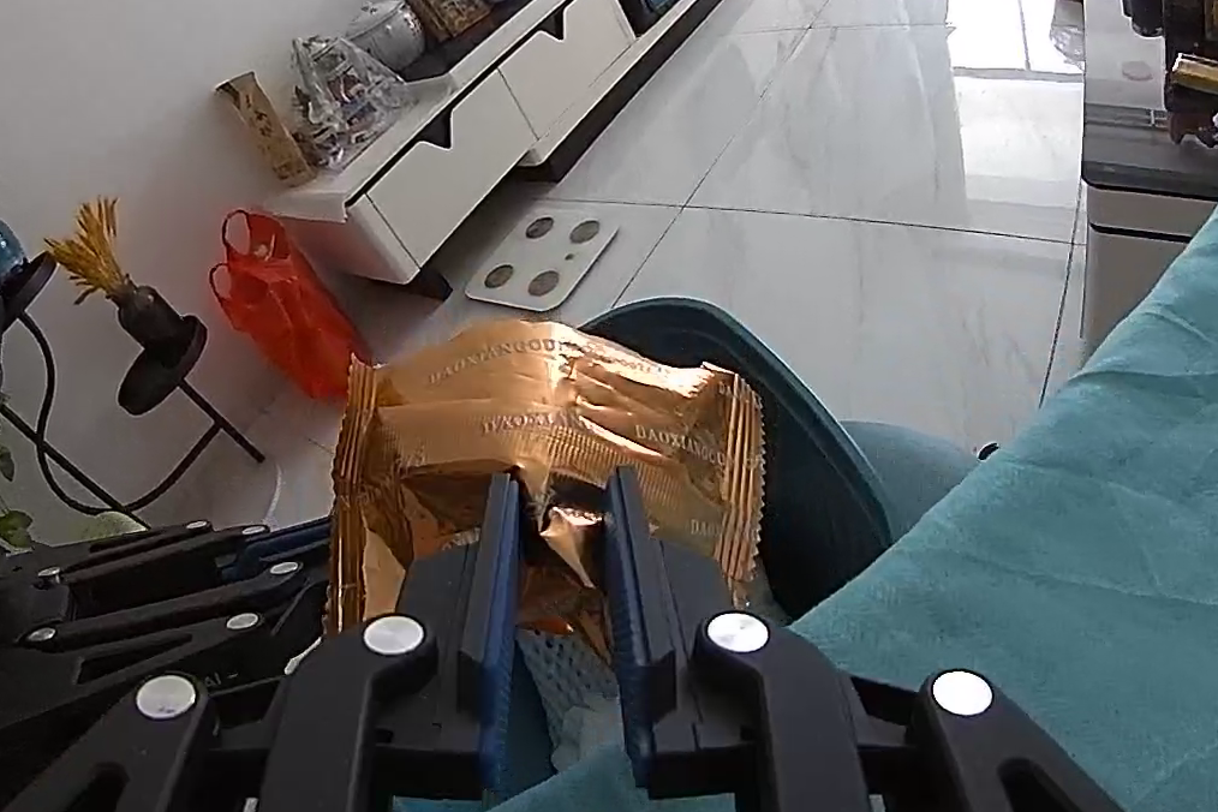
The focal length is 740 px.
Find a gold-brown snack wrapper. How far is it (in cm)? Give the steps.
Position in the image: (545, 402)
Edges: (335, 470), (761, 500)
Size in pixels = √((761 - 335)² + (500 - 470)²) = 427 px
True size ≈ 8.5 cm
Distance from the camera = focal length · true size / size in pixels = 740 · 8.5 / 427 = 14.7 cm
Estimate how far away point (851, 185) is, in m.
1.368
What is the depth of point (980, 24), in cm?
156.2
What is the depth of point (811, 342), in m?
1.147
